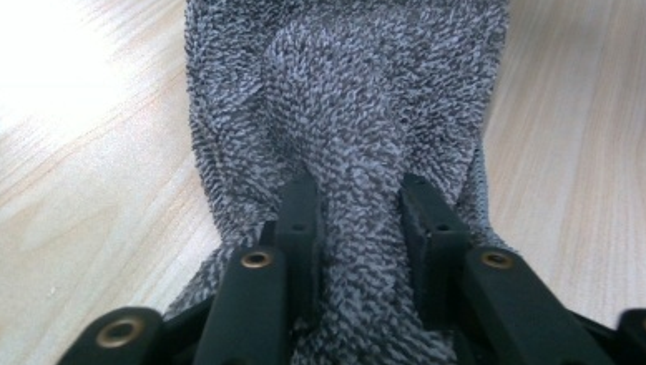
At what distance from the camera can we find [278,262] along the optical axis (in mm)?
65

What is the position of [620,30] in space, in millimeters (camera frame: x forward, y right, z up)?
(183, 152, 78)

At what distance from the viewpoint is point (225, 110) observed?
0.335 ft

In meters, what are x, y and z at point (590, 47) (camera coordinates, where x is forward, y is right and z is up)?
(0.175, 0.131, 0.066)

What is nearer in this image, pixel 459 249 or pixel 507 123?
pixel 459 249

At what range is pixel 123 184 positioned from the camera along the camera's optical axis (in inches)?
4.78

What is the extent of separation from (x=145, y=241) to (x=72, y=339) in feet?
0.103

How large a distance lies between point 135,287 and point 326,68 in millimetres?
85

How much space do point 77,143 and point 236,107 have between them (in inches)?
2.71

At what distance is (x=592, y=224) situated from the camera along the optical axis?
126mm

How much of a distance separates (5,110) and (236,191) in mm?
107

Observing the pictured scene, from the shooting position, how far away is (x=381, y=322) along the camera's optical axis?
71 millimetres

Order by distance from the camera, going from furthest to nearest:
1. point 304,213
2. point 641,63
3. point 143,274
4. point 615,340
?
point 641,63 > point 143,274 > point 304,213 > point 615,340

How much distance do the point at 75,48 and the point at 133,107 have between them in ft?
0.144

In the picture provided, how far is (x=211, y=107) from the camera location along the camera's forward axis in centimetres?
10.3

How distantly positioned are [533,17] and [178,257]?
0.200 m

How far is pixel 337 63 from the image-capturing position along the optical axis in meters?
0.105

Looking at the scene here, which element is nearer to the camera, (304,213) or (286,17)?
(304,213)

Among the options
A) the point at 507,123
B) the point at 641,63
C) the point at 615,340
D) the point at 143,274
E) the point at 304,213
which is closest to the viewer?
the point at 615,340

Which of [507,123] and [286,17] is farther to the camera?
[507,123]

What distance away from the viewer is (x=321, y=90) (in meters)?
0.101

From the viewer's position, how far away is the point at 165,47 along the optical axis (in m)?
0.155

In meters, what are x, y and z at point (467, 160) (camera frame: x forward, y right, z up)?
(0.105, 0.042, 0.007)
